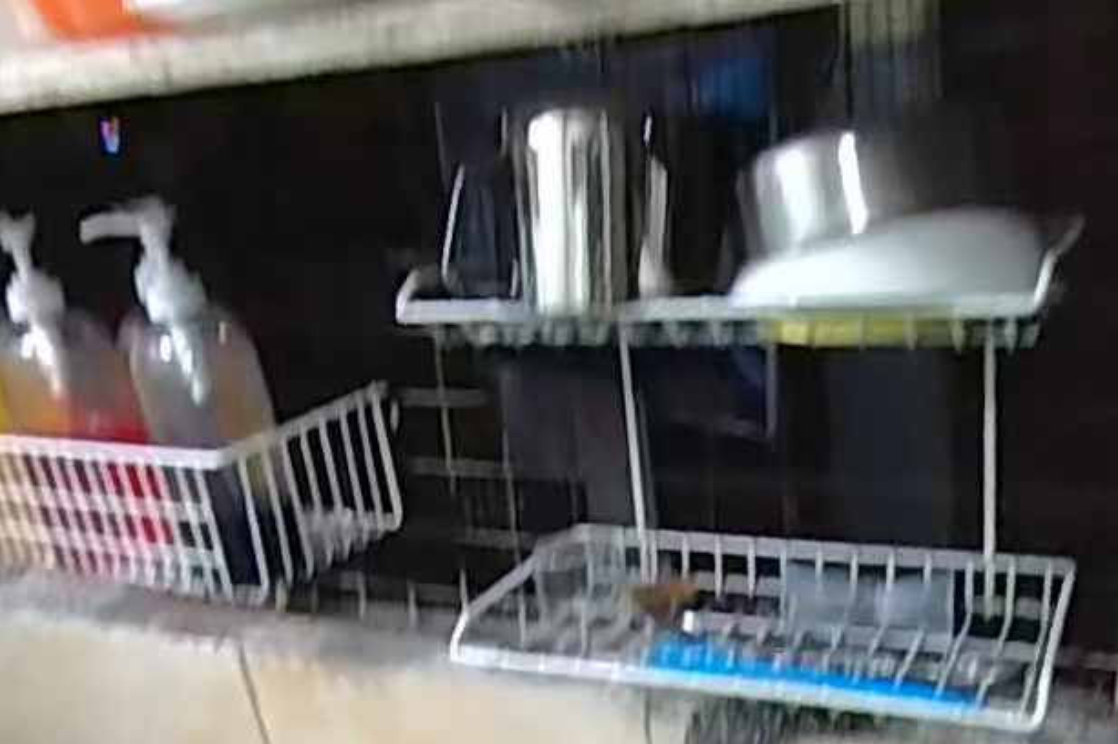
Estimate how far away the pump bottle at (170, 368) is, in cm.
80.9
